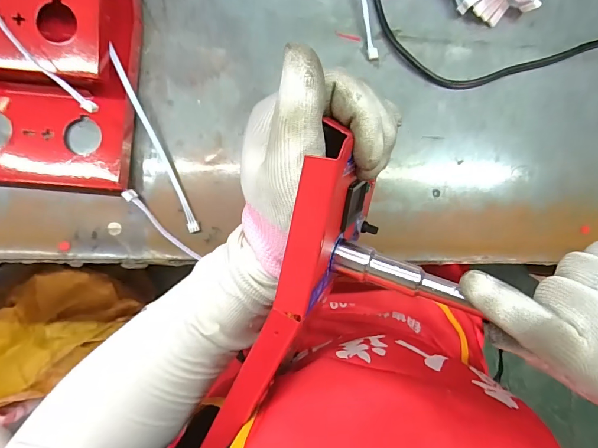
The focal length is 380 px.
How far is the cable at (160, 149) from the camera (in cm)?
31.7
